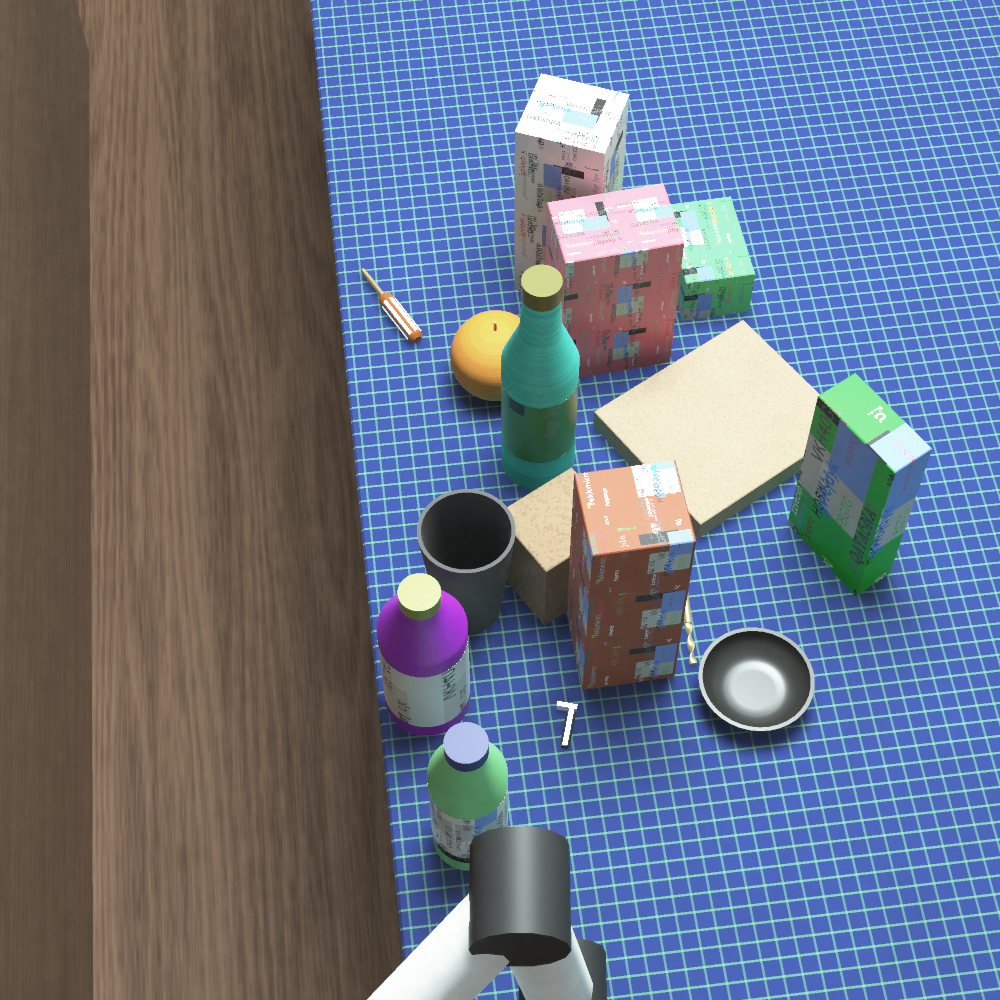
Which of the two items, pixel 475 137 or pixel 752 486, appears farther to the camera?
pixel 475 137

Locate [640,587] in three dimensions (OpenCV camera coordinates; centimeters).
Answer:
(9.8, 6.1, 129.3)

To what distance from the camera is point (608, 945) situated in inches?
51.43

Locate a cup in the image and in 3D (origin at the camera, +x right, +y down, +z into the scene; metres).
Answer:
(469,544), at (-0.024, 0.034, 1.429)

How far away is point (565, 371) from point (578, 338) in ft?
0.45

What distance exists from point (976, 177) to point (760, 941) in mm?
762

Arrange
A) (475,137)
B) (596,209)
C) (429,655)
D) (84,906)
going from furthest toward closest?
1. (84,906)
2. (475,137)
3. (596,209)
4. (429,655)

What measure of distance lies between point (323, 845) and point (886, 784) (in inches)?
36.77

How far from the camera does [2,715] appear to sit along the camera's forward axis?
174.0cm

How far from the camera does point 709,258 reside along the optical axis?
157.7 centimetres

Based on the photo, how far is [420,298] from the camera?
63.82 inches

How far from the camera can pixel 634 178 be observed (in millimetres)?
1696

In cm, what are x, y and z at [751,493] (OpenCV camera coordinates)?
(20.2, -0.5, 148.9)

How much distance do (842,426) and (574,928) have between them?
40.7 centimetres

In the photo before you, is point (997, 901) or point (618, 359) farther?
point (618, 359)

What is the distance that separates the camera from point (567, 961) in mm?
1028

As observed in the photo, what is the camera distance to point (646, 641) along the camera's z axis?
1363mm

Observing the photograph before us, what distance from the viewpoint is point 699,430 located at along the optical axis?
1.52 metres
